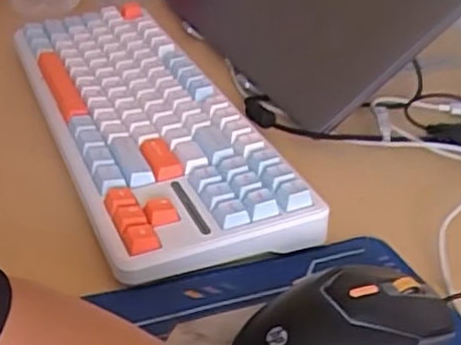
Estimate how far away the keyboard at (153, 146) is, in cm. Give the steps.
Edges: (110, 6), (222, 264)
Physical span ≈ 22.6 cm
Span in the image = √((222 - 110)² + (264 - 6)²) = 281 px
Focal length ≈ 650 px
Distance from the camera = focal length × physical span / span in the image = 650 × 22.6 / 281 = 52.3 cm
